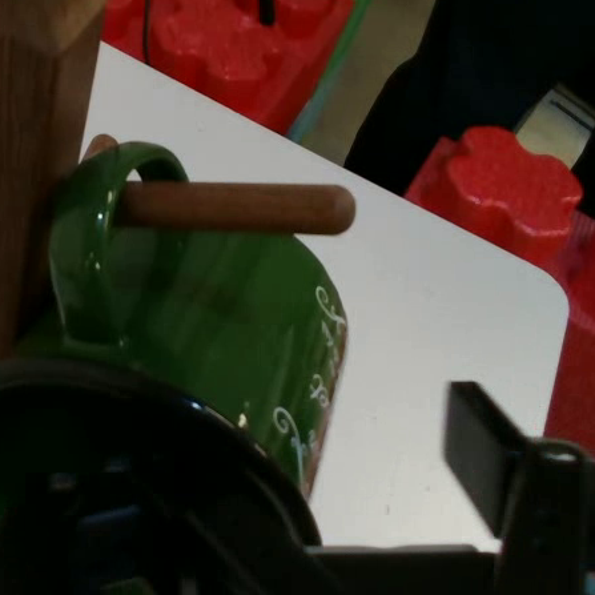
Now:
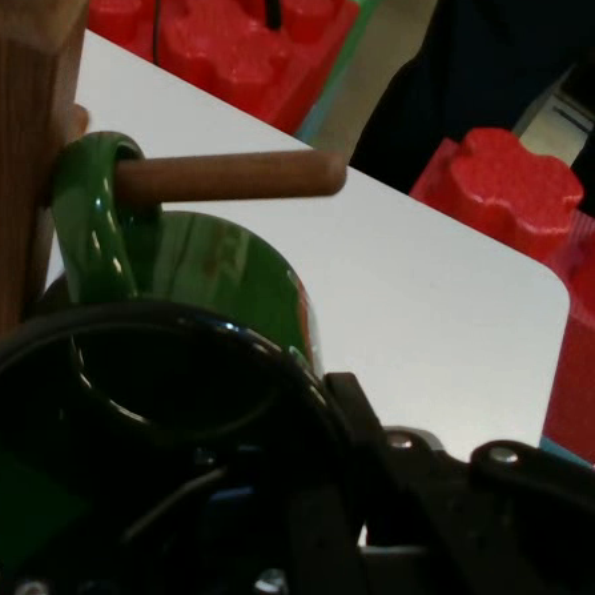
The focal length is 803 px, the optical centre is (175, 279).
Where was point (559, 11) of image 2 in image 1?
[559, 7]
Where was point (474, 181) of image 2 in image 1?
[471, 182]
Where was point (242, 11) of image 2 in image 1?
[235, 6]
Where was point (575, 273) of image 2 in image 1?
[574, 276]
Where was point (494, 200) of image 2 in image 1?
[491, 201]
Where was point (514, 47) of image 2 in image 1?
[512, 43]
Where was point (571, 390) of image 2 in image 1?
[569, 395]
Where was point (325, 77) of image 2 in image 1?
[320, 73]
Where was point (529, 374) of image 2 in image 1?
[528, 385]
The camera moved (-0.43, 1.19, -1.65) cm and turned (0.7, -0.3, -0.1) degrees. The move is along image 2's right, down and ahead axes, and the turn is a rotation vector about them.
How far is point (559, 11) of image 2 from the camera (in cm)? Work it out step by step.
Same point in image 1: (559, 7)
Lens distortion: small
Corrected for the turn = (559, 7) rotated by (-0.7, 0.3, 0.1) degrees = (563, 18)
Shift in y = 18 - 11 = 7 px, too small to triangulate
Depth ≈ 82.5 cm
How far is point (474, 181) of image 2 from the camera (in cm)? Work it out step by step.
Same point in image 1: (471, 182)
Lens distortion: small
Corrected for the turn = (471, 182) rotated by (-0.7, 0.3, 0.1) degrees = (476, 192)
Shift in y = 192 - 181 = 11 px
Pixels from centre = 192 - 279 = -87 px
Depth = (focal length * move down - pixels from centre * move ahead) / shift = (803 * 1.19 - (-87) * (-1.65)) / 11 = (955.57 - 143.55) / 11 = 812.02 / 11 = 73.8 cm
